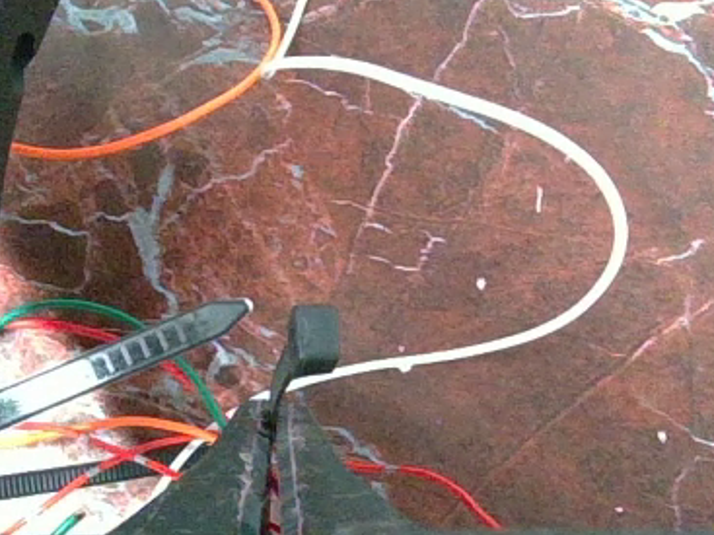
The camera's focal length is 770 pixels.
Query: What's the camera's distance to the spot at x=32, y=341? Roughly is fine.
Result: ~17 centimeters
Query: depth from camera for the spot at x=162, y=213
Roughly is fine.
Result: ~18 centimeters
Query: For this image, determine the depth of the spot at x=59, y=413. Roughly is fine.
Result: ~16 centimeters
Query: what depth is the spot at x=637, y=403 at
Roughly is fine.
Result: ~16 centimeters
Query: what depth is the spot at x=592, y=224 at
Roughly is fine.
Result: ~18 centimeters
